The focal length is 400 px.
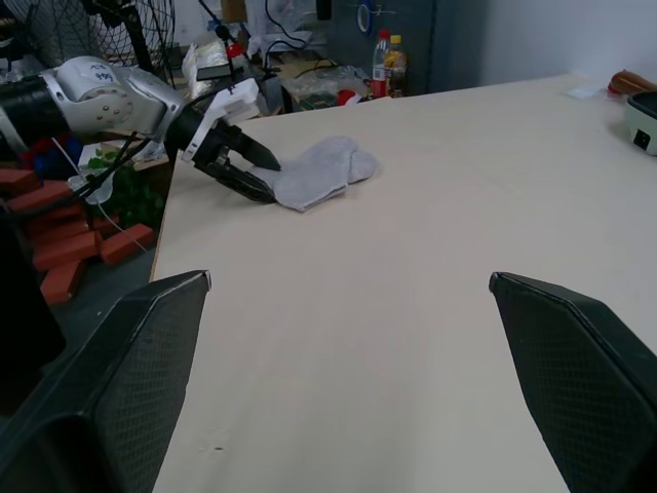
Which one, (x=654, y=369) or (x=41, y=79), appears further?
(x=41, y=79)

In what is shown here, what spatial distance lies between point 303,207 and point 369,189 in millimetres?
81

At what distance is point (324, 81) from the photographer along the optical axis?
135.5cm

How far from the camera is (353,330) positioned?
0.293 metres

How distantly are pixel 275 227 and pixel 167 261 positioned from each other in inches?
4.39

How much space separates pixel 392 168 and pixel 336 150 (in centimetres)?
8.6

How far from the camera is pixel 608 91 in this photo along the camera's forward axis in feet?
2.315

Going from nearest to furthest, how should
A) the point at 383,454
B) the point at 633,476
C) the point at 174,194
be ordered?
the point at 633,476, the point at 383,454, the point at 174,194

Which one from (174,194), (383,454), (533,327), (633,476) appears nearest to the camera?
(633,476)

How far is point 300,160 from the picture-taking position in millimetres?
538

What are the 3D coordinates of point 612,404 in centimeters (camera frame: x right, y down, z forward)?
(4.4, 2.5, 6.1)

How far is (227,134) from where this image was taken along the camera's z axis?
0.448 meters

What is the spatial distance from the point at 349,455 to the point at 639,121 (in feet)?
1.882

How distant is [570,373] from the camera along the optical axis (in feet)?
0.234

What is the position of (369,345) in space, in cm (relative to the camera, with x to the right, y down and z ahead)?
(2.9, 7.0, 27.9)

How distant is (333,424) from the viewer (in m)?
0.234

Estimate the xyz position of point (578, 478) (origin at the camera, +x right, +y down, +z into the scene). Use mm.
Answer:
(44, 41, 69)

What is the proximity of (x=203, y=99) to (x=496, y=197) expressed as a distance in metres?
0.340

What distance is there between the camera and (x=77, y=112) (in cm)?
37.4

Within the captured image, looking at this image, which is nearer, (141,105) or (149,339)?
(149,339)

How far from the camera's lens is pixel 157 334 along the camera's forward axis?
73 mm

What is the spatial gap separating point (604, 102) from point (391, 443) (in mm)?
714
